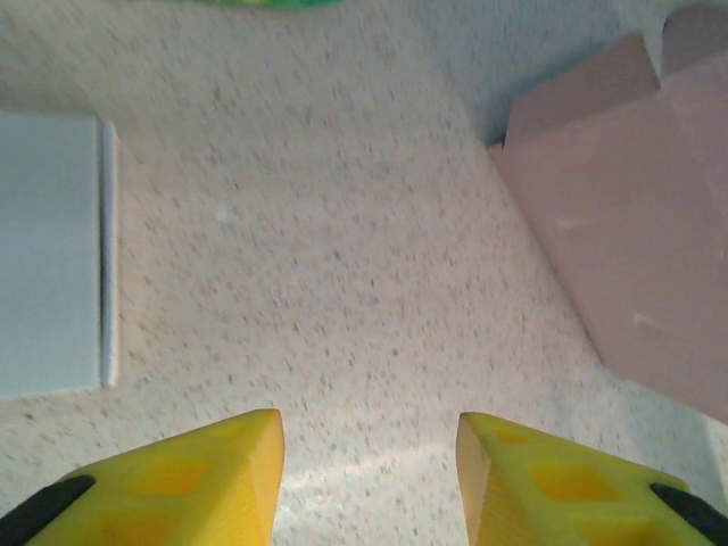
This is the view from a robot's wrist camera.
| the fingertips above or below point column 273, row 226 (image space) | Below. |
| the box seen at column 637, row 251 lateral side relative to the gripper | Right. |
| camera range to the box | 24.3 cm. |
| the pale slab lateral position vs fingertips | Left: 14.8 cm. |
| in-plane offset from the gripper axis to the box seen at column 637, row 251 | Right: 14.8 cm; down: 2.8 cm. |
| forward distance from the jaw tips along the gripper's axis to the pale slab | 11.4 cm. |
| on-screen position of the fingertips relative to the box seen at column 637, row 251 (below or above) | Below. |
